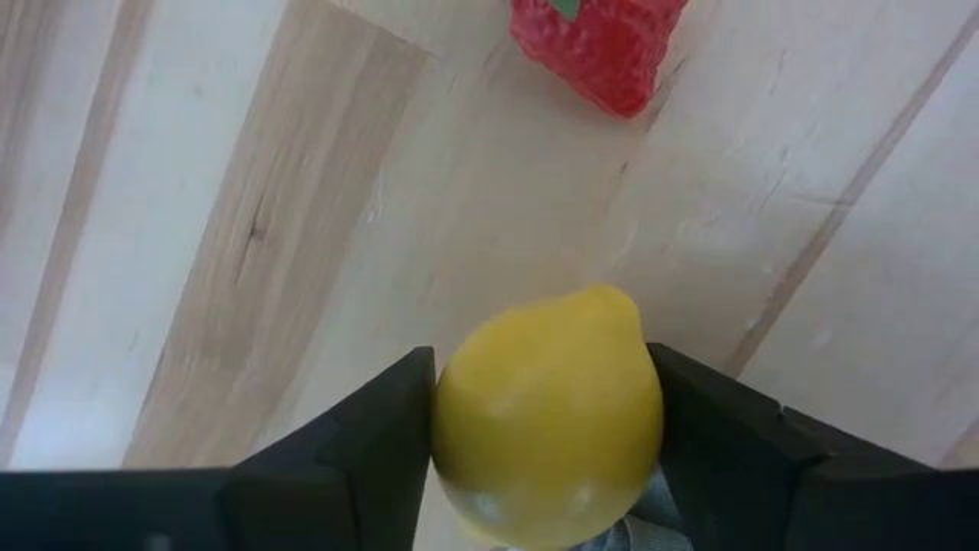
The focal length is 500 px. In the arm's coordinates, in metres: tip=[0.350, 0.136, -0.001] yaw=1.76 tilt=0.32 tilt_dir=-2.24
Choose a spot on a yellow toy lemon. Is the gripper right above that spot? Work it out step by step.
Yellow toy lemon: at (552, 414)
Where the gripper would land: (539, 361)
Error right in the picture ~ 0.006 m
Error up in the picture ~ -0.001 m
Picture right, in the arm's axes = (cos(yaw), sin(yaw)) = (cos(1.76), sin(1.76)) = (-0.188, 0.982)
Picture up, in the arm's axes = (-sin(yaw), cos(yaw)) = (-0.982, -0.188)
Move = error right * picture right + error up * picture up = 0.006 * (-0.188, 0.982) + (-0.001) * (-0.982, -0.188) = (0.000, 0.006) m
Goal = tip + move = (0.350, 0.136) + (0.000, 0.006) = (0.350, 0.142) m
Length of the move = sqrt(0.000**2 + 0.006**2) = 0.006 m
Lined up (within 0.02 m)? 0.006 < 0.02, so yes
